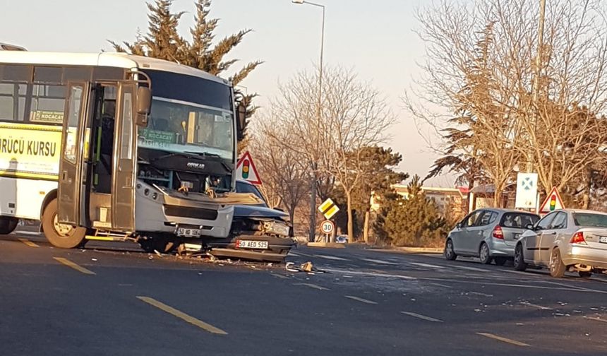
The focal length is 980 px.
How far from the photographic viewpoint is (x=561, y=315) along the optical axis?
13156mm

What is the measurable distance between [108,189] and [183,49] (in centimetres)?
2404

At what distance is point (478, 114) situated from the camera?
119ft

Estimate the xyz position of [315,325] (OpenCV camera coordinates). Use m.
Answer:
(0.12, 1.54, 10.24)

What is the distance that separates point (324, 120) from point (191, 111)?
36.4 meters

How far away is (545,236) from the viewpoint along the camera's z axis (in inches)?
853

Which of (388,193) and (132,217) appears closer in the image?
(132,217)

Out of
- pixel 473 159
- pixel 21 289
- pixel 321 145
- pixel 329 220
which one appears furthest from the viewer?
pixel 321 145

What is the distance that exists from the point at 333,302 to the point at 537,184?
61.3 feet

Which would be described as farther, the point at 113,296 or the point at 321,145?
the point at 321,145

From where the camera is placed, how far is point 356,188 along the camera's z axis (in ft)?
197

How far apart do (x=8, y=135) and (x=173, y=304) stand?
8.30 meters

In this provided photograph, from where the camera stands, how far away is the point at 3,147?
17859 mm

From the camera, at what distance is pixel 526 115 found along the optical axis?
34125 mm

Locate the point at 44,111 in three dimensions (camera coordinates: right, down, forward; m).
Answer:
(-4.68, -1.21, 17.75)

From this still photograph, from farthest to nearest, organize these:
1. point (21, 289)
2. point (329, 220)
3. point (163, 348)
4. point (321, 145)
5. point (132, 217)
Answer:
point (321, 145)
point (329, 220)
point (132, 217)
point (21, 289)
point (163, 348)

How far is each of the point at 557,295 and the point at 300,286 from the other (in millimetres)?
4636

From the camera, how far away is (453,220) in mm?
56156

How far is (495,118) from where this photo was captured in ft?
119

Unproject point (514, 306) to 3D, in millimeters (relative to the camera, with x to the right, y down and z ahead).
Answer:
(2992, 1813, 13883)

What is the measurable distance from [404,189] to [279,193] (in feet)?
42.6

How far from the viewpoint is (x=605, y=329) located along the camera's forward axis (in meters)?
12.0

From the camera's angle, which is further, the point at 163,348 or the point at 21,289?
the point at 21,289
